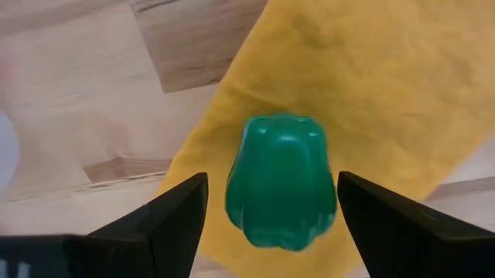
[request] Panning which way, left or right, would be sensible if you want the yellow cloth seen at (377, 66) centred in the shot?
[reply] Right.
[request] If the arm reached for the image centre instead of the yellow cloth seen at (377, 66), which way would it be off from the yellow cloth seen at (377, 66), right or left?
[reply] Left.
